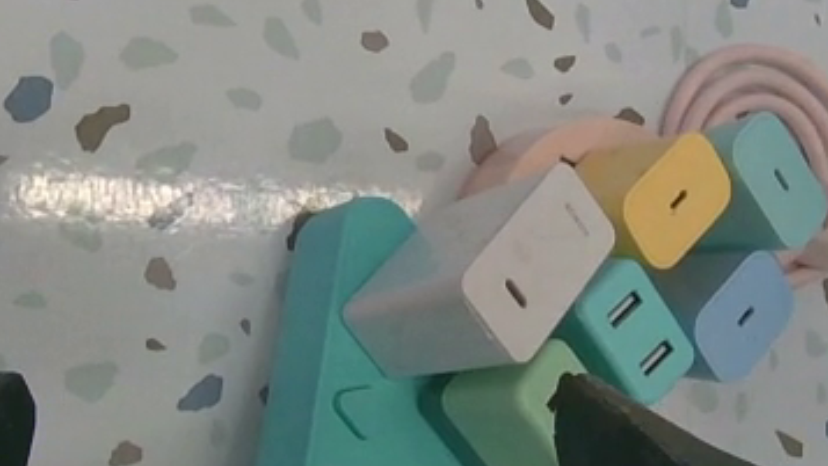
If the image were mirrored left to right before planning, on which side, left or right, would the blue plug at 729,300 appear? left
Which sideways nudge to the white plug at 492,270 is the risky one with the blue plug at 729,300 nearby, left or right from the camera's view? right
